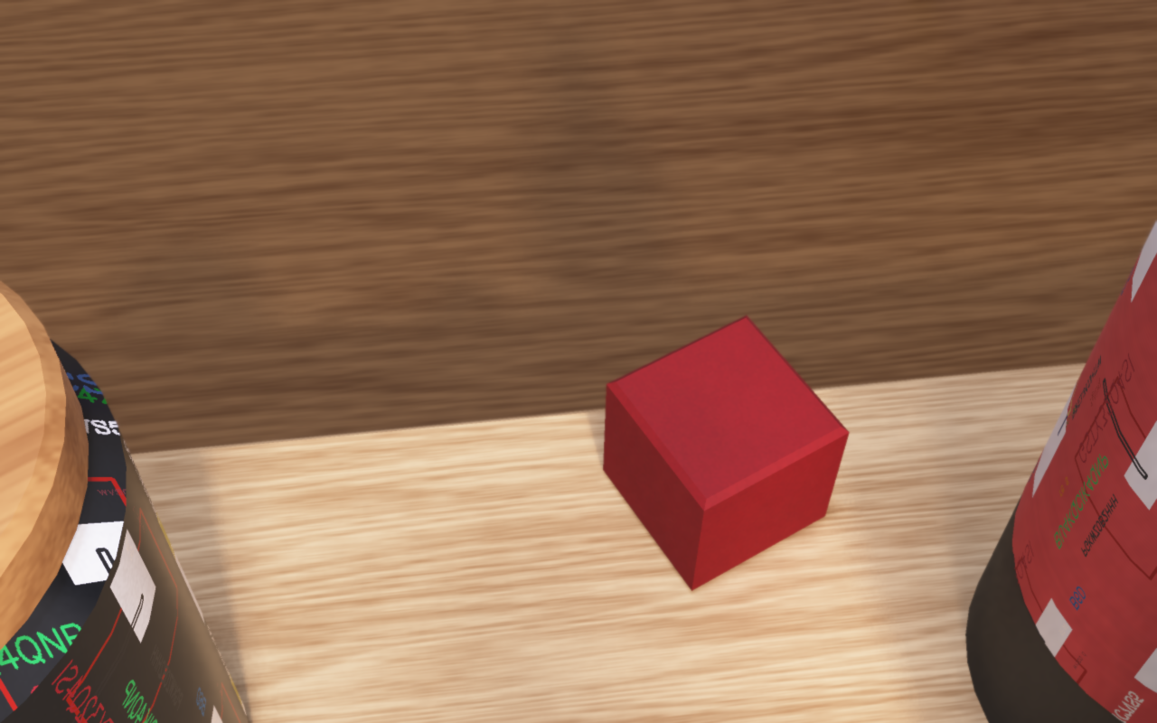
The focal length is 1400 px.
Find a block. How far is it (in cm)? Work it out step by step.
Location: (720, 450)
Edge pixels: (670, 352), (777, 542)
Size in the image = sqrt((777 - 670)**2 + (542 - 352)**2) = 218 px
Physical size ~ 4.9 cm
Depth = focal length * physical size / size in the image = 1400 * 4.9 / 218 = 31.5 cm
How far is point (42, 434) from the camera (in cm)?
17.9
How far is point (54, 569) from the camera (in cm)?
18.1
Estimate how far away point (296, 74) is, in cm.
139.7
